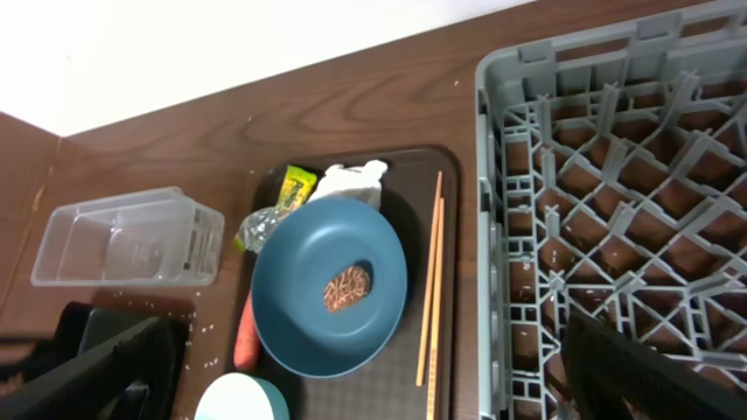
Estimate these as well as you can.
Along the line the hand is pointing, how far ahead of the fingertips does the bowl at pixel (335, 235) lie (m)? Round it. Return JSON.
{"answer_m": 0.36}
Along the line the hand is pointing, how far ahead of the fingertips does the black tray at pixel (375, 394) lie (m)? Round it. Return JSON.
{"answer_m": 0.22}
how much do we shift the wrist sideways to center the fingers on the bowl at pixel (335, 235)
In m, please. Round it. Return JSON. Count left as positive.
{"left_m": 0.05}
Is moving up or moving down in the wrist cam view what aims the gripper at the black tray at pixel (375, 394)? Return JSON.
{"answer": "down"}
